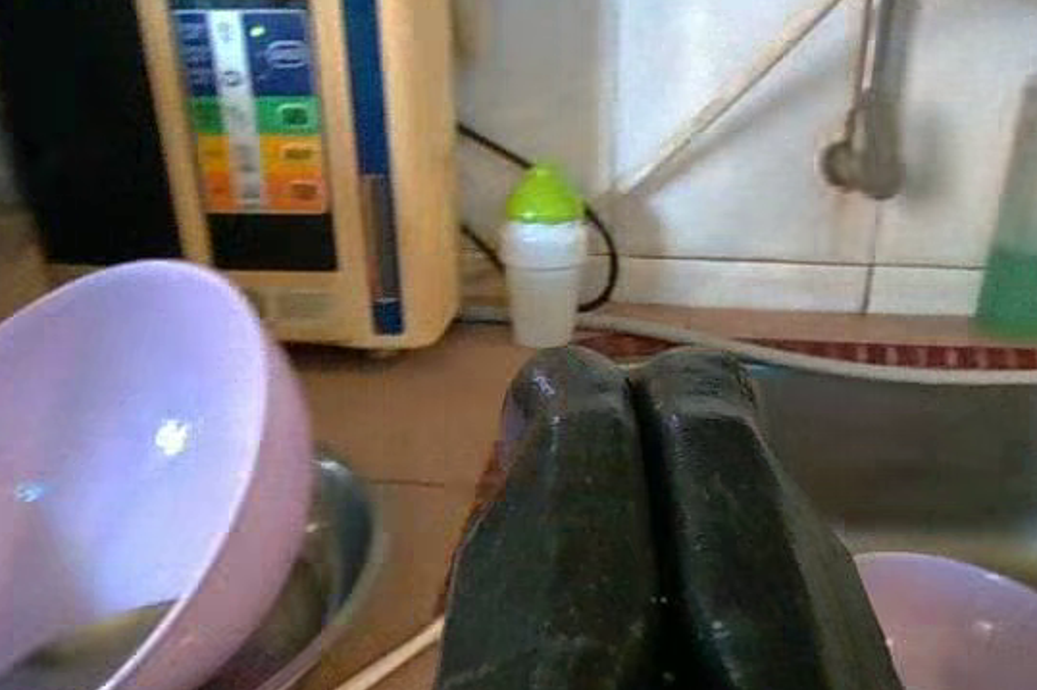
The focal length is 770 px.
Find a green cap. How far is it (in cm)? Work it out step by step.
Position in the image: (545, 195)
Edges: (512, 194), (580, 194)
Span in the image = 580 − 512 = 68 px
Physical span ≈ 4.1 cm
Distance = focal length × physical span / span in the image = 770 × 4.1 / 68 = 46.4 cm
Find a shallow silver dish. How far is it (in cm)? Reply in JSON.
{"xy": [328, 589], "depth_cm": 24.1}
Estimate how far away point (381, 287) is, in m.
0.41
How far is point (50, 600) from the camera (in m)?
0.24
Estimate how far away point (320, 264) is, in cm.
40.9
